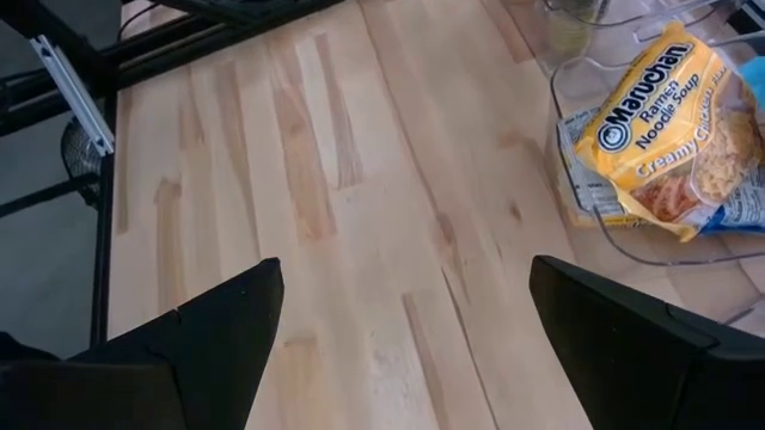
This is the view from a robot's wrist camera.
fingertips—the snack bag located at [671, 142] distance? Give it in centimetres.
25.7 cm

